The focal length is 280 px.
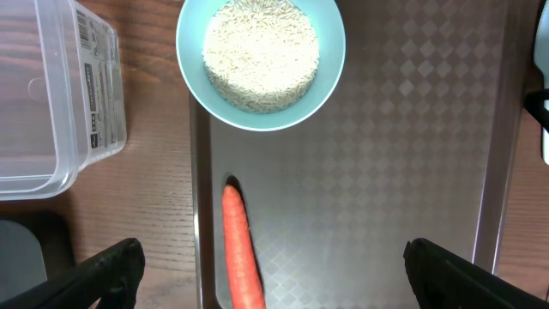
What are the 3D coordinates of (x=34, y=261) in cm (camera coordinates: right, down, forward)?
(-19.0, 8.4, 21.7)

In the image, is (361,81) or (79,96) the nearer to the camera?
(79,96)

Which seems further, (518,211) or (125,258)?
(518,211)

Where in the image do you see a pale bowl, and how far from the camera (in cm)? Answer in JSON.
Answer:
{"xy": [259, 60], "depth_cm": 23.1}

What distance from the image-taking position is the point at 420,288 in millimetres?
87

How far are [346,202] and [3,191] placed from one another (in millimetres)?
250

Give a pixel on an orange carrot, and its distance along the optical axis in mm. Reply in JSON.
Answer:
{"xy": [241, 250], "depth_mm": 249}

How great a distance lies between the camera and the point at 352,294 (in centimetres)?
28.7

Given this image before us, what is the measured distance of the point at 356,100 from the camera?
25.5 cm

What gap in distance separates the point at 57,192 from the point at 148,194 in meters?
0.105

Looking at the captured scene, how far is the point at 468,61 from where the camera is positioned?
25.7 centimetres

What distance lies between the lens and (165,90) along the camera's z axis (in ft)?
0.798

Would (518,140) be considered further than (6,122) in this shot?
Yes

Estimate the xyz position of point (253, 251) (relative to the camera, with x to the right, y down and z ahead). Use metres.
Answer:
(-0.023, 0.094, 0.271)

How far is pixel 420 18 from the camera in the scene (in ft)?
0.814

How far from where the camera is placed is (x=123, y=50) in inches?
9.26

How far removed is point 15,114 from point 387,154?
0.332 meters

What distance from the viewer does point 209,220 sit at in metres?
0.260

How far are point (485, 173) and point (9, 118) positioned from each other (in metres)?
0.442
